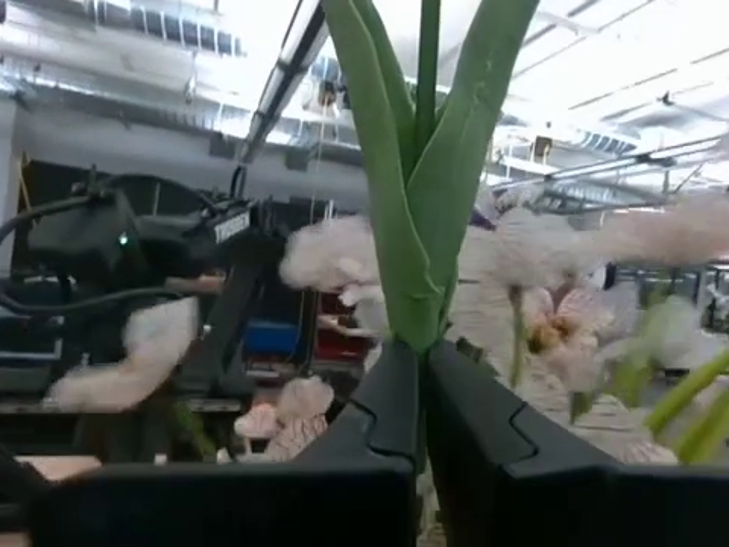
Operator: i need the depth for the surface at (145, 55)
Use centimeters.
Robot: 431.5 cm.
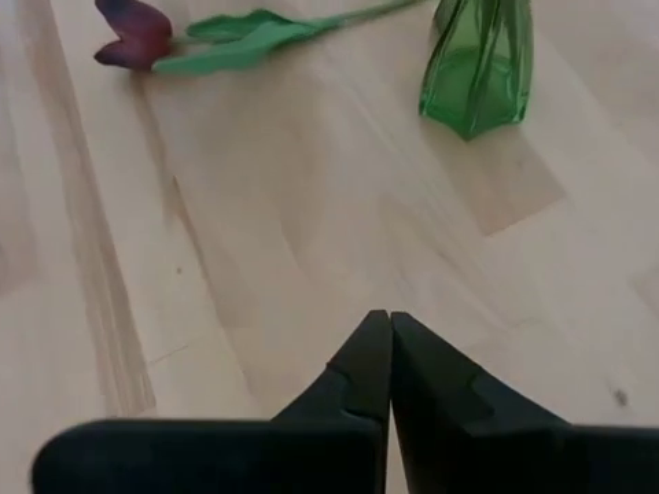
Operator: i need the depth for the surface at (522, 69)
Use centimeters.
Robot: 21.8 cm.
